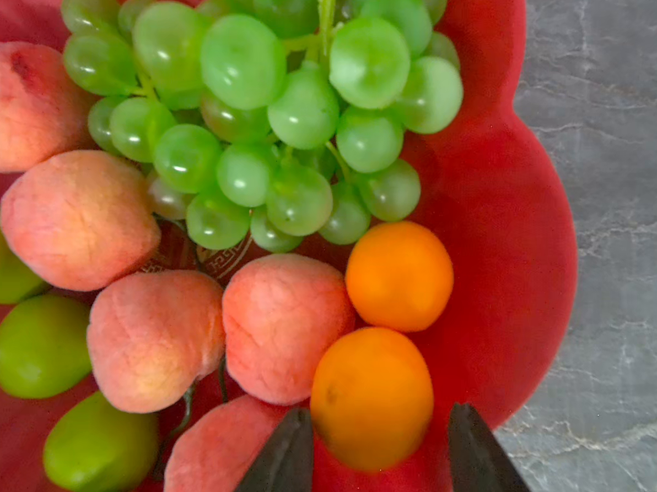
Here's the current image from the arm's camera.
How big is the sideways gap from the hand to the tangerine at (372, 377), and which way, in m? Answer in JSON. Positive means right.
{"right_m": -0.002}
End effector frame, image vertical: up or down toward the tangerine at (372, 377)? Answer in JSON.
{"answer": "up"}
